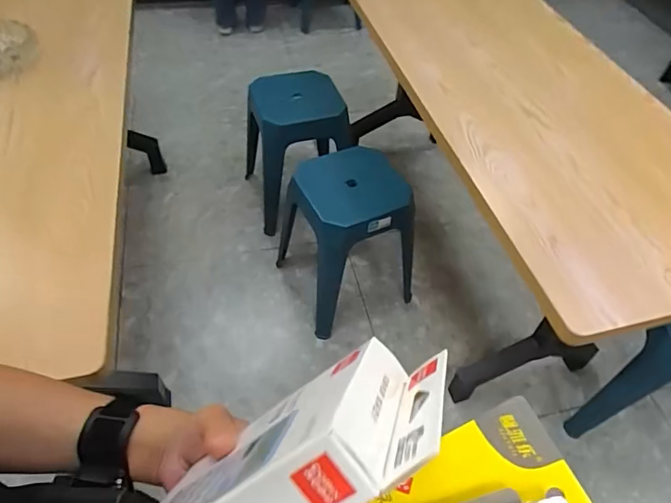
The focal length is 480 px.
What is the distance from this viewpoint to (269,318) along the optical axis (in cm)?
154.3

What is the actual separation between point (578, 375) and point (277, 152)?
1249 millimetres

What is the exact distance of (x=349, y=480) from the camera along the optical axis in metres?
0.18

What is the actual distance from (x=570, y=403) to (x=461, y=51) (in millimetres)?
1120

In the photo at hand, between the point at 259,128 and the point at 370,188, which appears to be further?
the point at 259,128

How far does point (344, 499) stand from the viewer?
0.19 meters

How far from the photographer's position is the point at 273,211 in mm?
1838

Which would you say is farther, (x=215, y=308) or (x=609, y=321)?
(x=215, y=308)

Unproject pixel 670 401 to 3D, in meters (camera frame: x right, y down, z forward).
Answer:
(0.986, 0.441, 1.380)

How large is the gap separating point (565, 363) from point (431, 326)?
0.43 meters

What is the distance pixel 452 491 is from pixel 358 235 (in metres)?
1.08

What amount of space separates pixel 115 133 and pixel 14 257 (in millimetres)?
336

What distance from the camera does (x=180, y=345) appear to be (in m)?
1.56

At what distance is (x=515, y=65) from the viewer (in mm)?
1350

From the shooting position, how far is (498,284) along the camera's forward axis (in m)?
1.62

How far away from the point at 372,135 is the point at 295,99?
82.4 cm

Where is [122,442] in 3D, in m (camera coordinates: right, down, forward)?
(-0.155, 0.139, 0.352)

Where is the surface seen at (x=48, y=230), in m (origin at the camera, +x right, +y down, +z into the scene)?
(-0.595, -0.044, 1.013)

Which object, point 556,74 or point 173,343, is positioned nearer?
point 556,74

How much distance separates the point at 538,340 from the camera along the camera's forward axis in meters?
1.35

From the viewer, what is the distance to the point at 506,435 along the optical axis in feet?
0.90

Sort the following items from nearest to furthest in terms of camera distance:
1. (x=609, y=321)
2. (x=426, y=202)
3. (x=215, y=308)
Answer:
(x=609, y=321) → (x=215, y=308) → (x=426, y=202)

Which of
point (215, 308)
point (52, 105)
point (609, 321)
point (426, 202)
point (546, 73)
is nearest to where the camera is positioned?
point (609, 321)
